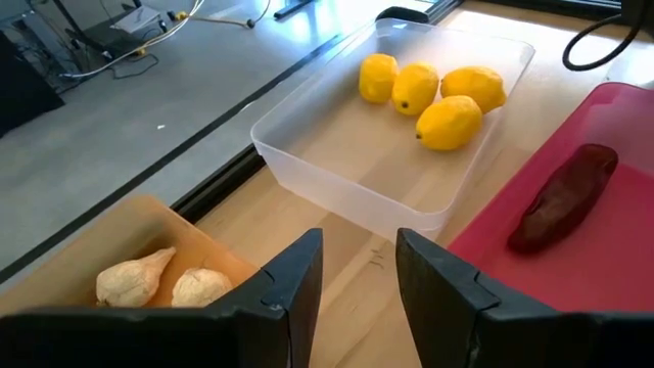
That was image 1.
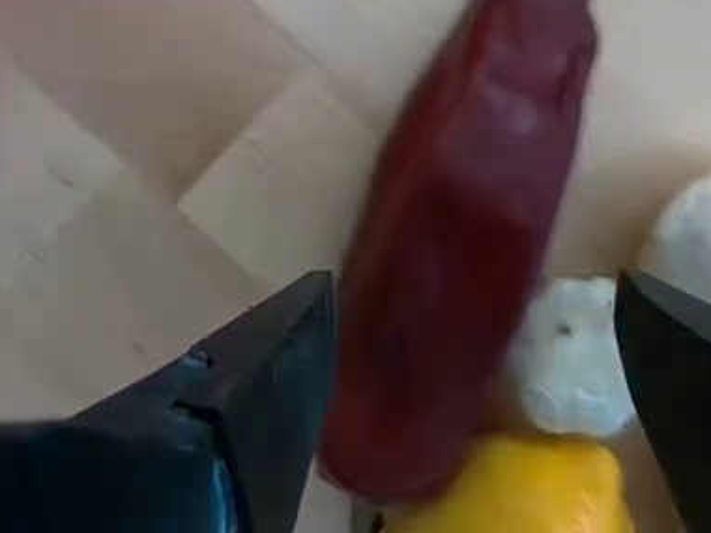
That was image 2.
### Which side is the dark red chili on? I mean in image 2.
Right.

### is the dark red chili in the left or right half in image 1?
Right.

